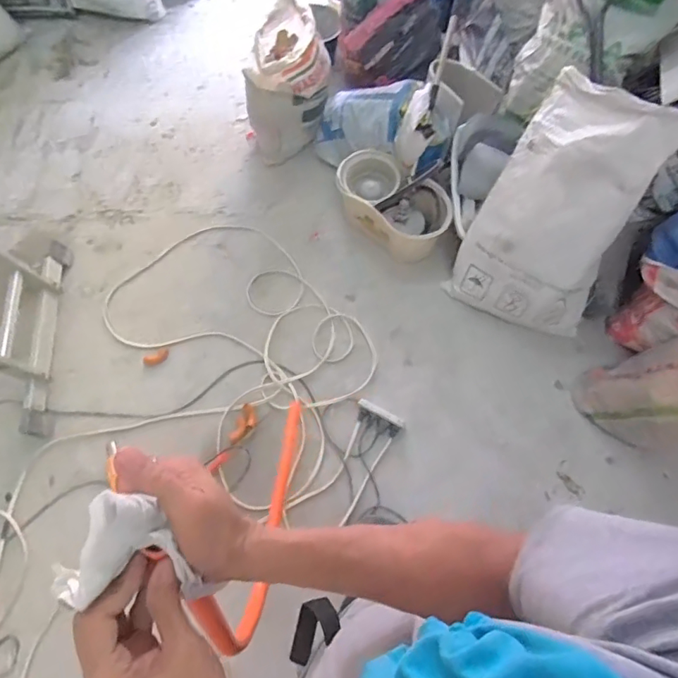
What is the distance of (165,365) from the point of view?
5.759 ft

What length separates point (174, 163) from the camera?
7.236 ft

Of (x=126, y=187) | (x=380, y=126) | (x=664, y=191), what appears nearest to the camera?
(x=664, y=191)

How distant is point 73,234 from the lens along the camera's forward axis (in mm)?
2101

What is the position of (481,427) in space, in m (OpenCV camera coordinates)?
(0.464, 0.289, 1.587)

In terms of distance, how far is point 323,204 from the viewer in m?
2.15

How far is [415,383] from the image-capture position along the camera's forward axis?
165.1cm

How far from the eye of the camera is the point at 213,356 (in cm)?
175.0

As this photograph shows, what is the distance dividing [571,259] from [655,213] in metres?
0.32

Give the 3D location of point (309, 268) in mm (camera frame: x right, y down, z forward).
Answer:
(-118, -282, 1956)

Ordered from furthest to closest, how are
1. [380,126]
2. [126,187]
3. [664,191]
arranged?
[126,187]
[380,126]
[664,191]

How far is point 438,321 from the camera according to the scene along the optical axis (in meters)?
1.73

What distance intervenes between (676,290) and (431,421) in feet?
2.72

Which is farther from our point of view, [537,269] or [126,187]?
[126,187]

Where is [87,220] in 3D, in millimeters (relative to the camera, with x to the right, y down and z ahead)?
(-1073, -503, 2071)

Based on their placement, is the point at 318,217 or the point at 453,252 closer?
the point at 453,252

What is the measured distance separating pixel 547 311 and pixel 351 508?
0.93 metres

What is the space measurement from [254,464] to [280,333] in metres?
0.45

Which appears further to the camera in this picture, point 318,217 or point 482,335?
point 318,217

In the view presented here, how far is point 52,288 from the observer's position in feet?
5.90

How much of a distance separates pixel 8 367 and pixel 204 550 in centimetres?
156.9

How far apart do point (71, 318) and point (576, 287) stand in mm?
1780

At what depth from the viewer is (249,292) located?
1.81 m
